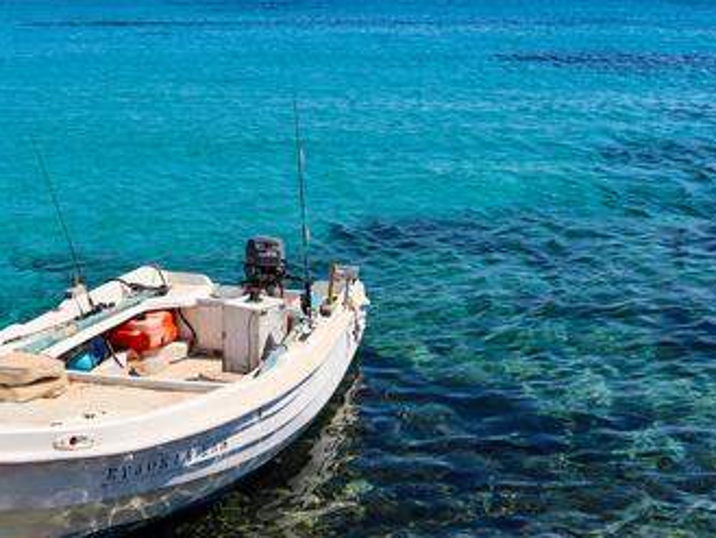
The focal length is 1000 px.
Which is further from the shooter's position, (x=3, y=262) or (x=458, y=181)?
(x=458, y=181)

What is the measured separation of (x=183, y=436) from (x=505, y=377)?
6.51m

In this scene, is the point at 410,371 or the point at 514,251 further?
the point at 514,251

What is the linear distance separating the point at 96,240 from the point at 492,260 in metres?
8.80

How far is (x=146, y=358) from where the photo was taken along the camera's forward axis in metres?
13.2

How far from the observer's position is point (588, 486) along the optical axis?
487 inches

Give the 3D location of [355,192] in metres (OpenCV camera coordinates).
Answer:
(-0.08, -2.05, 26.75)

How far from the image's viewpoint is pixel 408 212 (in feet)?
81.4

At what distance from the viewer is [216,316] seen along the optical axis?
44.7 ft

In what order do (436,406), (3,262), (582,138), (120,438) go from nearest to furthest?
(120,438), (436,406), (3,262), (582,138)

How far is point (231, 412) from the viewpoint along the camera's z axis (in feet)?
35.6

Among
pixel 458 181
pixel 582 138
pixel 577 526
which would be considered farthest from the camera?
pixel 582 138

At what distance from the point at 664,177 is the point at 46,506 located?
76.0 ft

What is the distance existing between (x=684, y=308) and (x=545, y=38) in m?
60.5

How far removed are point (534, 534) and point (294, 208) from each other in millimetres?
14684

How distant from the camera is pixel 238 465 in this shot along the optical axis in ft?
37.5

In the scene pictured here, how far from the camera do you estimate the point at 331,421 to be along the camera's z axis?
45.6 ft

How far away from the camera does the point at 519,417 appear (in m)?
14.1

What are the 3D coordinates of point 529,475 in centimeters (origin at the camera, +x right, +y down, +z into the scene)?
(206, 249, 1260)

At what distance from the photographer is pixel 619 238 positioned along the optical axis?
22720mm

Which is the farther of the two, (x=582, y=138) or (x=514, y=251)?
(x=582, y=138)

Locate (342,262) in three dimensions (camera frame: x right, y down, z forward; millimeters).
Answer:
(-330, -145, 20568)

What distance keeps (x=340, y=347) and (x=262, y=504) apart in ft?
9.24
